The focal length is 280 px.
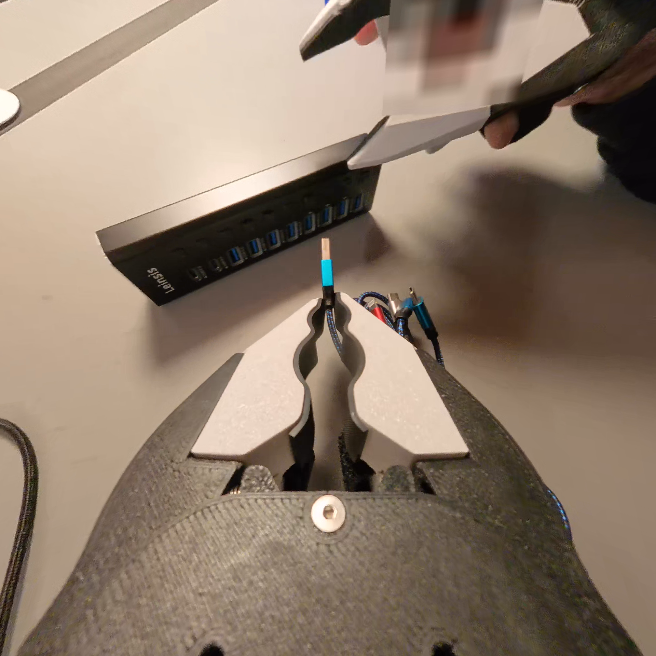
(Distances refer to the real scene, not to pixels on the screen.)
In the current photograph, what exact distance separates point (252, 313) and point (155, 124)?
0.697ft

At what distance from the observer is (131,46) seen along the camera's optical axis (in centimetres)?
29.2

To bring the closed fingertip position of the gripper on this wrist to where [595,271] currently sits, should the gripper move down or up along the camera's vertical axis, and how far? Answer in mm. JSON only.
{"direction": "up", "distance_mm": 26}

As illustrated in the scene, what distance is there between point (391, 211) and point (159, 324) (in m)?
0.186

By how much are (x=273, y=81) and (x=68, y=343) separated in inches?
11.88

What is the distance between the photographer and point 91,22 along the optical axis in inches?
12.07

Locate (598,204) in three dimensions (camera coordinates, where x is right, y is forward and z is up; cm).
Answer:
(22.7, 23.2, 10.4)

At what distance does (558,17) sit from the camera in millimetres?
109

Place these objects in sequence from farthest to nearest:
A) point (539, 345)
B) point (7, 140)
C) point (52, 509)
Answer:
point (7, 140) → point (539, 345) → point (52, 509)

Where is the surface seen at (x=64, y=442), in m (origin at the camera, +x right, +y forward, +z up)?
(-0.137, 0.143, -0.060)

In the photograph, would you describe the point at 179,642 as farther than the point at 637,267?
No

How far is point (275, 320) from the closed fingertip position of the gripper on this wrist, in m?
0.043

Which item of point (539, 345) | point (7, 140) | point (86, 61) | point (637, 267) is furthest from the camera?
point (86, 61)

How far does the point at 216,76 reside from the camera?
0.279 meters

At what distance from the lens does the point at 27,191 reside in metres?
0.208

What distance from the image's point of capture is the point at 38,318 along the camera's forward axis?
0.554 feet

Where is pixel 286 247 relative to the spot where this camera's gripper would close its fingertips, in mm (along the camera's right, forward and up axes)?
(-30, 42, 41)

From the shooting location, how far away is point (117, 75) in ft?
0.889

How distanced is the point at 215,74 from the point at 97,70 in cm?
11.4

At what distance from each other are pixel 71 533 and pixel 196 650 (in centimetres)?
14.7

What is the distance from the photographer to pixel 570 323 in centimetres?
18.5

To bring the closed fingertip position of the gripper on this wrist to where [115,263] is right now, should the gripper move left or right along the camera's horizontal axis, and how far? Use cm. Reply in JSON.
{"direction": "left", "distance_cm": 10.3}

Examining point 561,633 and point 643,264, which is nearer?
point 561,633

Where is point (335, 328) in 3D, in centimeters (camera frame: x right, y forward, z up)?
(0.4, 15.8, 0.0)

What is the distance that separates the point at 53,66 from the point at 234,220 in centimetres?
31.8

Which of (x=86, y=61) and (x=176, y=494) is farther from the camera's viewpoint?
(x=86, y=61)

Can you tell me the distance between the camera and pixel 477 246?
208mm
